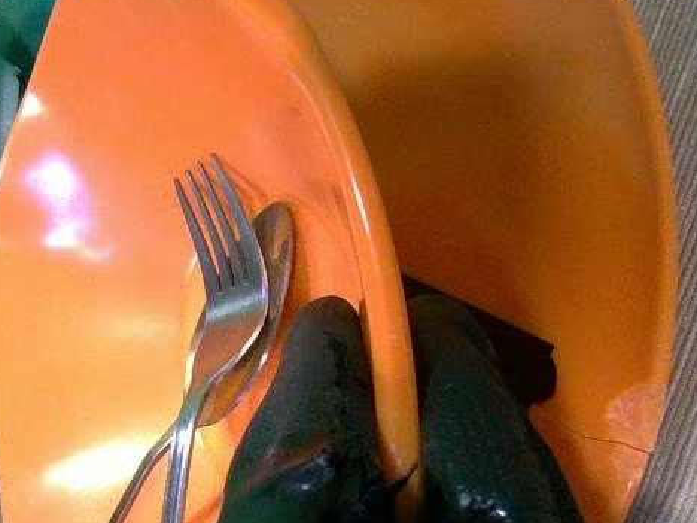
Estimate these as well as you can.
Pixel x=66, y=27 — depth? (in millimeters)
It's about 165 mm away.
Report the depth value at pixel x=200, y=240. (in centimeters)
17.3 cm from the camera.
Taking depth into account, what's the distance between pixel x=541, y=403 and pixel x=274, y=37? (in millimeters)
My estimate is 77 mm.
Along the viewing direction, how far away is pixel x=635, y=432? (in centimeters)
Roughly 10.7 cm.
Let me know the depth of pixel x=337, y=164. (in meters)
Pixel x=337, y=164 sits about 0.071 m away.
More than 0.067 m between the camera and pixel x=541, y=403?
Yes
